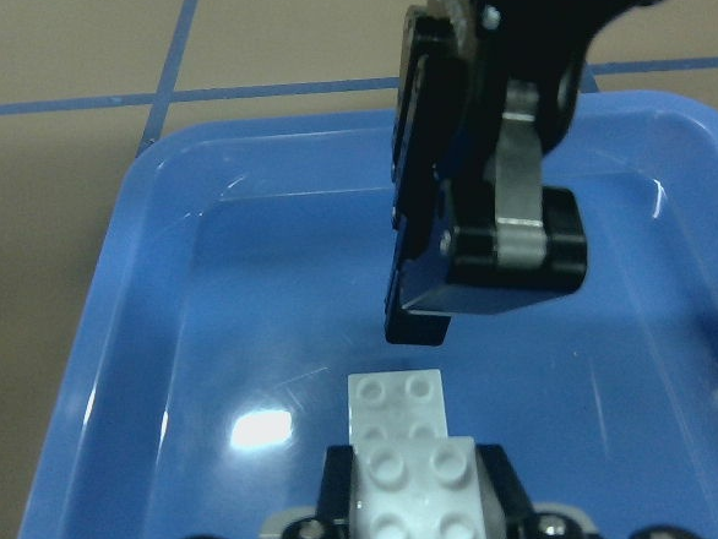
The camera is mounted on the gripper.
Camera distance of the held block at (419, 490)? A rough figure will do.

14 cm

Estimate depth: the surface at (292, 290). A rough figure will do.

24 cm

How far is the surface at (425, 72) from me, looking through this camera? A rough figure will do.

13 cm

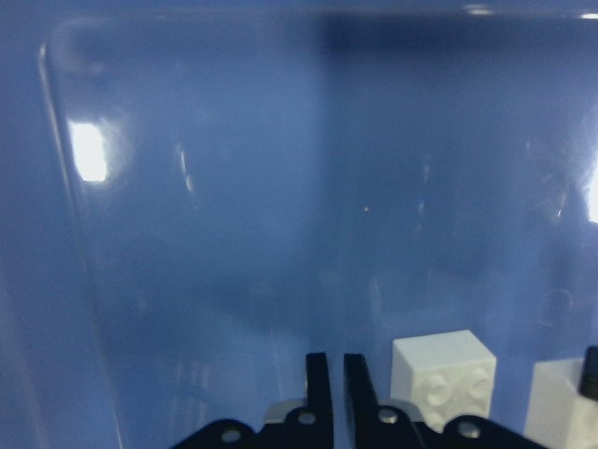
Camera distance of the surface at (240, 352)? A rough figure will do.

16 cm

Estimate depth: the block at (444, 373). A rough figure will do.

15 cm

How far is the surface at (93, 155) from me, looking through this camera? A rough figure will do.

13 cm

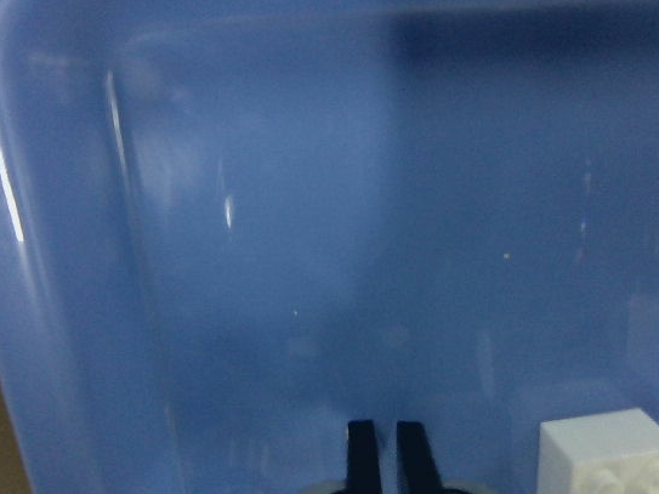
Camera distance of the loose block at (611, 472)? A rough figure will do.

15 cm

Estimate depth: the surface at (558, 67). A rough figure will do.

14 cm

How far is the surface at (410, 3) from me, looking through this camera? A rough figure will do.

13 cm

